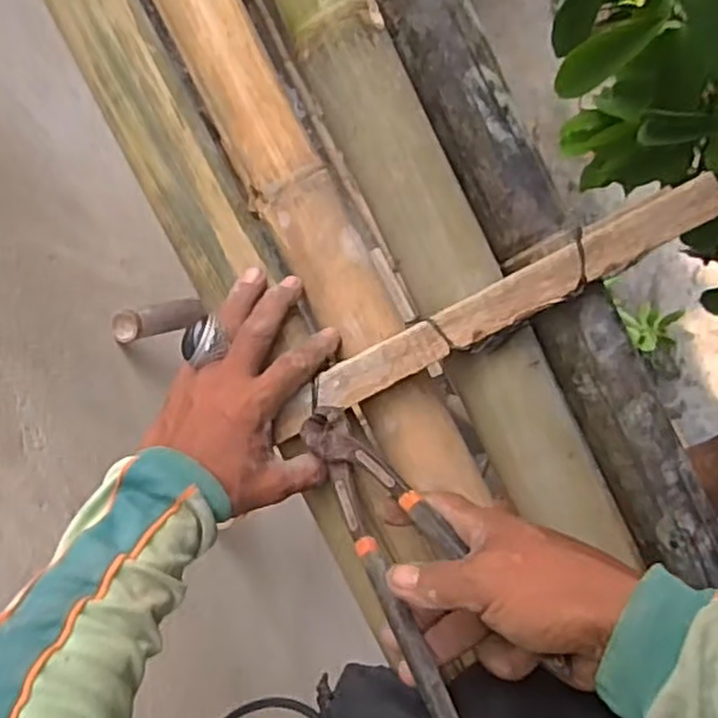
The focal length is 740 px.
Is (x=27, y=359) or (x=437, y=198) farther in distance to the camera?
(x=27, y=359)

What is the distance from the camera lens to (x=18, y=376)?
78.5 centimetres

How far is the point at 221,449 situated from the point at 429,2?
0.335 meters

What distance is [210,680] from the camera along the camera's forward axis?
913 millimetres

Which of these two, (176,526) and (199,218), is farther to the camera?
(199,218)

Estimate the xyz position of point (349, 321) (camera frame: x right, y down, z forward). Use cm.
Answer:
(-0.7, -2.7, 53.0)

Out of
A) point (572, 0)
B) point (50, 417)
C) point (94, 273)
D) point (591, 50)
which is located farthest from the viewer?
point (572, 0)

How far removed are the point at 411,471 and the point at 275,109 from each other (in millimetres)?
276

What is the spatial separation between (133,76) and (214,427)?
25.9cm

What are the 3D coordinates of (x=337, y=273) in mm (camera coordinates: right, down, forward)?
(-16, -61, 528)

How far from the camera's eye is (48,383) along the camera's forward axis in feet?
2.777

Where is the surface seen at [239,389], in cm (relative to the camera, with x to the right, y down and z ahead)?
(-7.8, 2.0, 47.8)

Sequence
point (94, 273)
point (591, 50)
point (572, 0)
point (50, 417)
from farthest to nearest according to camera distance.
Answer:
point (572, 0) → point (94, 273) → point (591, 50) → point (50, 417)

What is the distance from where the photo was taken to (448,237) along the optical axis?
52.0 centimetres

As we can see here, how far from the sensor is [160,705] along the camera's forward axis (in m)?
0.743

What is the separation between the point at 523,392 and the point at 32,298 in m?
0.678

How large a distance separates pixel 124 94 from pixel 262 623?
38.31 inches

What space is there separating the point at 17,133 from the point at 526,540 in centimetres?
113.3

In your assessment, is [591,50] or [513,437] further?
[591,50]

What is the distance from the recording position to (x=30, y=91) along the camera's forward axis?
131.1cm

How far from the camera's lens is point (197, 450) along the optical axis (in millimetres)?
472

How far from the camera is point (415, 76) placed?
0.539m

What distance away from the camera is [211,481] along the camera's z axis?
461 mm
